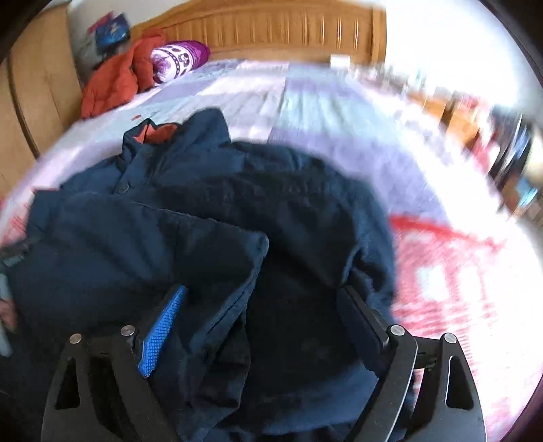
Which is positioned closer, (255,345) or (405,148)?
(255,345)

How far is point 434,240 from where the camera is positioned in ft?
0.699

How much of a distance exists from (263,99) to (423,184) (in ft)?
1.643

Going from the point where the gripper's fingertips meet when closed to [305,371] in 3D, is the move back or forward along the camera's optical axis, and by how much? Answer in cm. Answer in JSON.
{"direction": "back", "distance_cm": 3.4}

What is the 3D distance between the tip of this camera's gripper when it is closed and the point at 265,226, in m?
0.041

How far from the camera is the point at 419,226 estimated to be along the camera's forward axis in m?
0.228

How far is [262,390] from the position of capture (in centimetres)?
9.1

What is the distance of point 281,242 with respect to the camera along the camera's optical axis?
13.8 centimetres

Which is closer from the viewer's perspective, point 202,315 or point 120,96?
point 202,315

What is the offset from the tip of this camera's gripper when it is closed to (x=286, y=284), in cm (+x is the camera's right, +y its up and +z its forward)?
(1.2, 0.2, -0.2)

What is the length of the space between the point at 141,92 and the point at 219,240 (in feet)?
4.128

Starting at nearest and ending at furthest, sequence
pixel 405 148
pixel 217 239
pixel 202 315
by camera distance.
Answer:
1. pixel 202 315
2. pixel 217 239
3. pixel 405 148

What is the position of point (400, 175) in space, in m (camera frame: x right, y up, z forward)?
(0.236, 0.093, 0.301)

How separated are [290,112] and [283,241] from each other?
1.473 feet

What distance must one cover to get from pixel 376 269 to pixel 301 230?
0.059 meters

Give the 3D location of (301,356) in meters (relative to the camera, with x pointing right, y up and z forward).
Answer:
(0.020, -0.072, 0.101)

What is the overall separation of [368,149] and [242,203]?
12.59 inches

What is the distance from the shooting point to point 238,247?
0.387 feet

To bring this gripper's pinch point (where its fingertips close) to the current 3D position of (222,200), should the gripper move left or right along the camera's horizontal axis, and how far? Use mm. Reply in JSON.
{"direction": "left", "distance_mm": 36}

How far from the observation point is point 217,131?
11.52 inches

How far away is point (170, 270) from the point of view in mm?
125

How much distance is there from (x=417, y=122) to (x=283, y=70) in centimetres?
76.8

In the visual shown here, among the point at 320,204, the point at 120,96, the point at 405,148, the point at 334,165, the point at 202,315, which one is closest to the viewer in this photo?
the point at 202,315

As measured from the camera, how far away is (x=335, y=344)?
0.332 ft

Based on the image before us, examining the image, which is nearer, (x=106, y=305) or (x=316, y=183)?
(x=106, y=305)

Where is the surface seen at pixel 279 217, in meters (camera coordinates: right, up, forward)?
(0.009, 0.008, 0.145)

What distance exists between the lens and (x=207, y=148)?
270 mm
